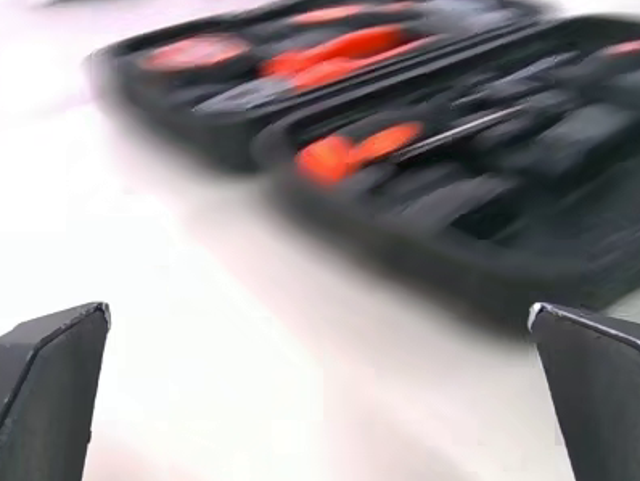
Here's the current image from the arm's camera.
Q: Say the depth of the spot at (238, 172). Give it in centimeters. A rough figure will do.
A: About 26 cm.
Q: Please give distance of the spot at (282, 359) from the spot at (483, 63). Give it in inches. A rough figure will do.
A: About 8 in.
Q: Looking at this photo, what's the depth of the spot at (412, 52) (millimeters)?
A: About 315 mm.
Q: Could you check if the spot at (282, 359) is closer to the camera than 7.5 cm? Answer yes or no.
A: No.
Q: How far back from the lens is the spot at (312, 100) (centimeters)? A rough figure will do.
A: About 27 cm.
